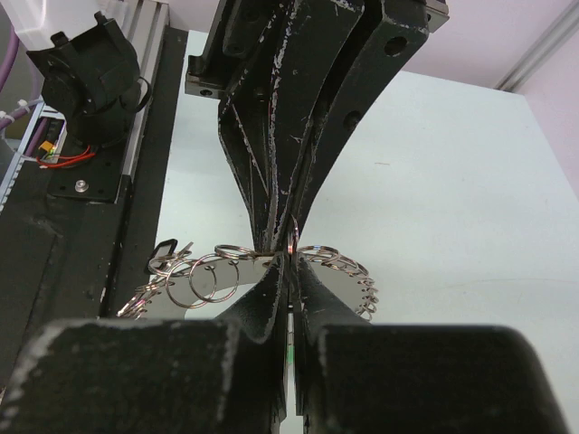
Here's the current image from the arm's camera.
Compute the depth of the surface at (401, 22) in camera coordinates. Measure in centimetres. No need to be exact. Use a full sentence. The depth of the surface at (401, 22) is 12 cm.
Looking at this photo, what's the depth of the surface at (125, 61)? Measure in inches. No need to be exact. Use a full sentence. The distance between the lens and the surface at (125, 61) is 14 in.
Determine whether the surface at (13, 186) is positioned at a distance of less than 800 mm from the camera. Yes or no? Yes
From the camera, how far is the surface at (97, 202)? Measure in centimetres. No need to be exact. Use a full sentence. The surface at (97, 202) is at a depth of 40 cm.
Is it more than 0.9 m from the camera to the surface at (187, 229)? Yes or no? No
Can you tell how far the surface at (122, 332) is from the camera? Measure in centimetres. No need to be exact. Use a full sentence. The estimated depth of the surface at (122, 332) from the camera is 3 cm.
